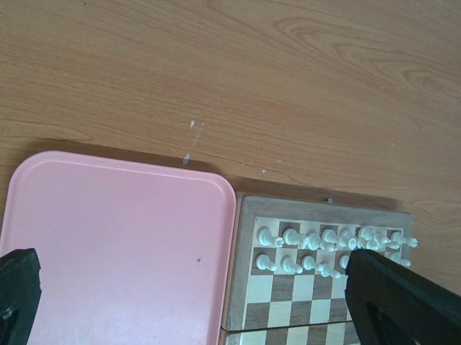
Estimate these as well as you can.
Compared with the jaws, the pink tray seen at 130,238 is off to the left.
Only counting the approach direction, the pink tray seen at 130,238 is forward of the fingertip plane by 185 mm.
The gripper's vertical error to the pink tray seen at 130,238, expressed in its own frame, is 142 mm down.
